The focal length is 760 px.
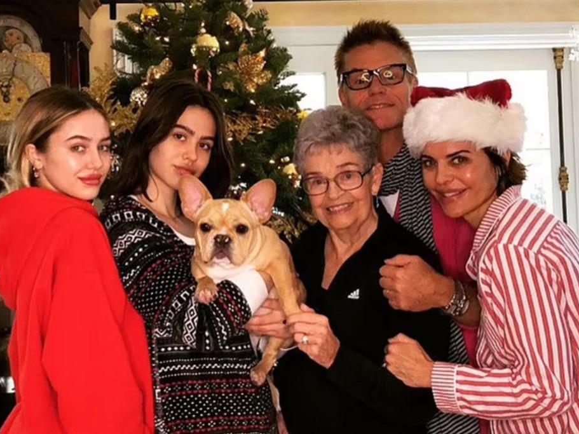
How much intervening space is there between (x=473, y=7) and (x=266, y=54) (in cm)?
156

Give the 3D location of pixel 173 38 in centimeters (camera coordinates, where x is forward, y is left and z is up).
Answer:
(333, 51, 78)

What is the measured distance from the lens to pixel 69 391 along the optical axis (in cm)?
158

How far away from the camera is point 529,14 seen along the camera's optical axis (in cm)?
444

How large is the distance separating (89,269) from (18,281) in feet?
0.62

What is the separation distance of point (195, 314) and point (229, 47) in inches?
76.4

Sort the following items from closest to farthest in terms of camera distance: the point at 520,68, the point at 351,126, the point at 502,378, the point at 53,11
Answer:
the point at 502,378 < the point at 351,126 < the point at 53,11 < the point at 520,68

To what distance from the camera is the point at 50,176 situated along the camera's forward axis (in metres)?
1.80

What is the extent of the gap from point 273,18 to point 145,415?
3.11 metres

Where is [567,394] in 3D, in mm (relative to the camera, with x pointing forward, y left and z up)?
(1576, -576, -368)

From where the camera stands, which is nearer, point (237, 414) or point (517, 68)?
point (237, 414)

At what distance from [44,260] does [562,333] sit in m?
1.09

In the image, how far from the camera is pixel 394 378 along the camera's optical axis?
1756 millimetres

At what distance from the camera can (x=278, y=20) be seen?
437cm

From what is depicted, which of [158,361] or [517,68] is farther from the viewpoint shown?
[517,68]

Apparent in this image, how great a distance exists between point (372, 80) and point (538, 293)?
3.56 feet

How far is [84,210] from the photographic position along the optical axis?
67.3 inches

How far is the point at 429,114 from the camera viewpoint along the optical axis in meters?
1.89

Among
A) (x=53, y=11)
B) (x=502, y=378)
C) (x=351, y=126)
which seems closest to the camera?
(x=502, y=378)

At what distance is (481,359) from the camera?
1794 millimetres

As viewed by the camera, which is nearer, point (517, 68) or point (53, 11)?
point (53, 11)

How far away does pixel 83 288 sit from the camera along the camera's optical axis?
5.25 ft

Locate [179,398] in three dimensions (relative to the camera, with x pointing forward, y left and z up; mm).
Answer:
(1712, 247, -408)
